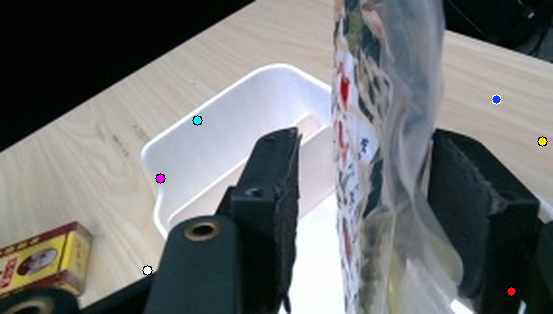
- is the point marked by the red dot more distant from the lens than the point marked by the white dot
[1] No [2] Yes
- 1
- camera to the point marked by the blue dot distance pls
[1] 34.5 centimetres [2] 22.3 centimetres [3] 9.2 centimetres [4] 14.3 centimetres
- 1
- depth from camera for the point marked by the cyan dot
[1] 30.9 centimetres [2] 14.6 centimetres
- 1
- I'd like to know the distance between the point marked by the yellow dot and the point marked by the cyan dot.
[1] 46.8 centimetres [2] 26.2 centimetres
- 2
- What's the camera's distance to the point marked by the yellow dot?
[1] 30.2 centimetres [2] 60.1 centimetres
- 1
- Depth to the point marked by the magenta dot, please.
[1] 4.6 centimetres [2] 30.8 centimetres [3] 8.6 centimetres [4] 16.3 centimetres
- 2
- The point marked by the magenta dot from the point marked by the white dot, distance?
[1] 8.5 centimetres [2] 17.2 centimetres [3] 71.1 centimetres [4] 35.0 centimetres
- 1
